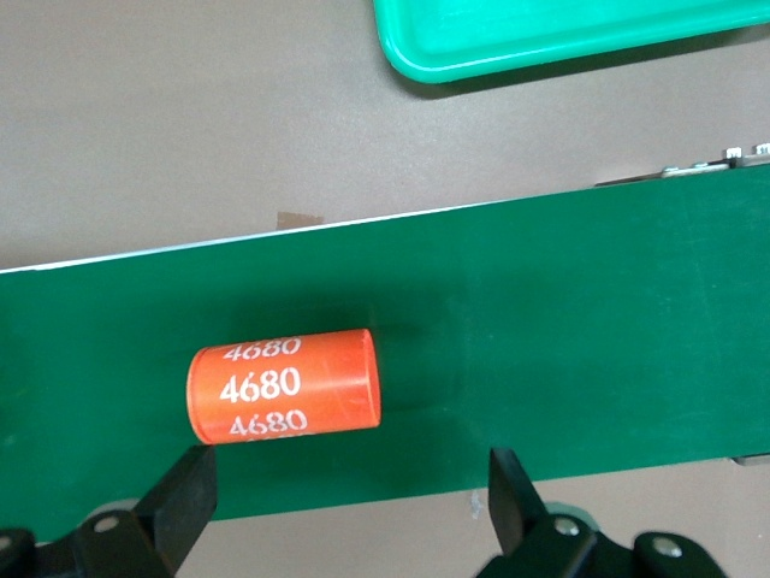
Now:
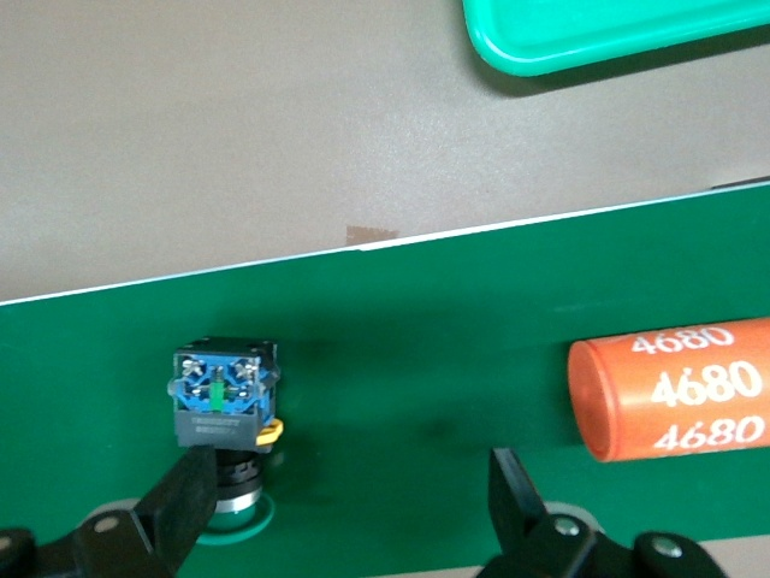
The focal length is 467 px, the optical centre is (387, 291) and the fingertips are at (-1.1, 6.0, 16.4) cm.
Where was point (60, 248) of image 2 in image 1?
[10, 227]
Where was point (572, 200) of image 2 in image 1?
[476, 193]
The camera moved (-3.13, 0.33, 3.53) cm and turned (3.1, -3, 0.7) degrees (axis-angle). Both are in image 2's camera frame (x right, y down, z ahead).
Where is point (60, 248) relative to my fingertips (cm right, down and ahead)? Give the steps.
In image 1: (10, 227)
Lens distortion: small, but the parallax is too slight for a reliable depth
Estimated depth ≈ 27.5 cm
Right of the camera ≈ -19.5 cm
Down from the camera ≈ -2.5 cm
From the fingertips = (right, down, depth) − fingertips = (-19.5, -2.5, 27.5) − (-1.1, 6.0, 16.4) = (-18.4, -8.5, 11.1) cm
Would closing now pinch that exact spot? no
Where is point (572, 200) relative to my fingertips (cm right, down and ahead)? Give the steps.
In image 1: (476, 193)
Lens distortion: small
Without the rotation = (476, 193) rotated by (-3.1, 3, -0.7) degrees = (500, 217)
Disparity in x = 500 − 572 = -72 px
Pixels from centre = 500 − 387 = 113 px
Depth = (focal length × move right − pixels from centre × move ahead) / disparity = (467 × (-3.13) − 113 × 3.53) / (-72) = (-1461.71 − 398.89) / (-72) = -1860.6 / (-72) = 25.8 cm
Right of the camera = (x − centre x) × depth / focal length = (572 − 387) × 25.8 / 467 = 10.2 cm
Down from the camera = (y − centre y) × depth / focal length = (200 − 291) × 25.8 / 467 = -5.0 cm
From the fingertips = (right, down, depth) − fingertips = (10.2, -5.0, 25.8) − (-1.1, 6.0, 16.4) = (11.3, -11.0, 9.4) cm
Would closing now pinch that exact spot? no
